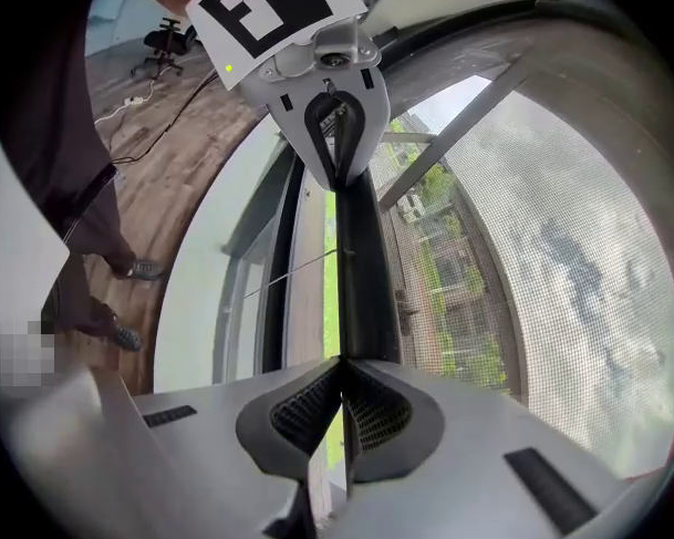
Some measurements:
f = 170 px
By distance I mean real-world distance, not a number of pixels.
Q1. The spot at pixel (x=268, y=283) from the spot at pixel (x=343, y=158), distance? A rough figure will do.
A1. Roughly 20 centimetres in a straight line.

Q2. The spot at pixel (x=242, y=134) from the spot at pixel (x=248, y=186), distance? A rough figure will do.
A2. Roughly 81 centimetres in a straight line.

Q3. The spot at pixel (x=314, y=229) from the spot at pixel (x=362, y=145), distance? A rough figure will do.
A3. Roughly 25 centimetres in a straight line.

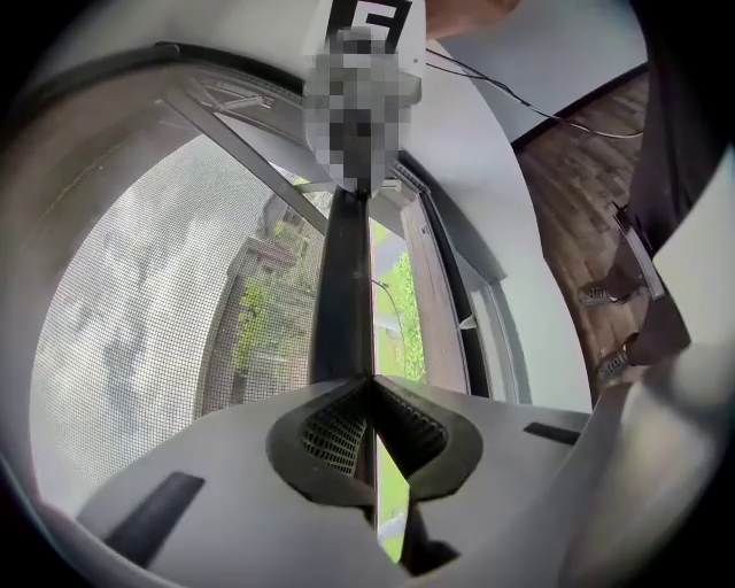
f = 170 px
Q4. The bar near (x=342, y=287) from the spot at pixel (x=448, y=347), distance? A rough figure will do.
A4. Roughly 24 centimetres in a straight line.

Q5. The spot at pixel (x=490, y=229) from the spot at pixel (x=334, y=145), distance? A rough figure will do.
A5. Roughly 71 centimetres in a straight line.

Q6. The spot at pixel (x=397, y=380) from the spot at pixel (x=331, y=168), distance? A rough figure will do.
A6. Roughly 20 centimetres in a straight line.

